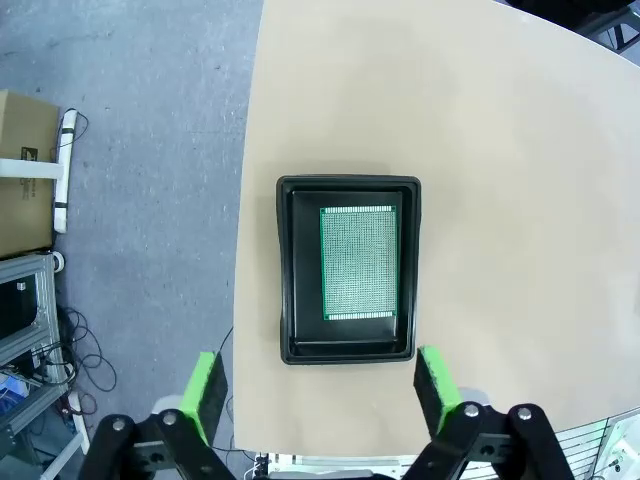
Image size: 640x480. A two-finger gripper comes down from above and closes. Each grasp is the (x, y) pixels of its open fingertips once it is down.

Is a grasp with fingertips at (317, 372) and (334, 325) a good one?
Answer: Yes

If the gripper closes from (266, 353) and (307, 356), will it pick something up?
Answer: No

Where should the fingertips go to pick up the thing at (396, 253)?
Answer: [[382, 285], [425, 283]]

